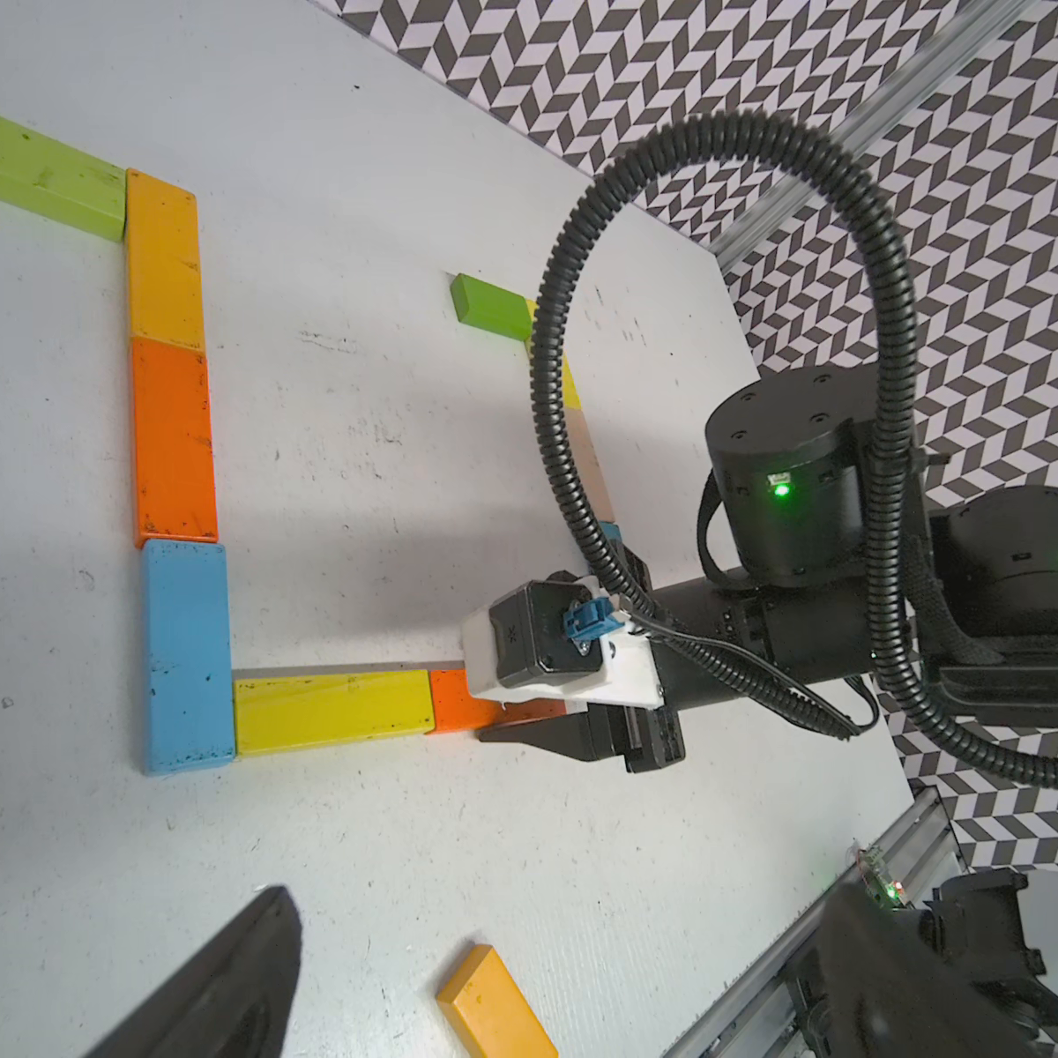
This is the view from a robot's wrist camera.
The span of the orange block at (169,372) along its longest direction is 8.7 centimeters.
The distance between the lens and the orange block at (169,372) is 26.5 centimeters.
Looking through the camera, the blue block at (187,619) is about 23.8 centimeters away.
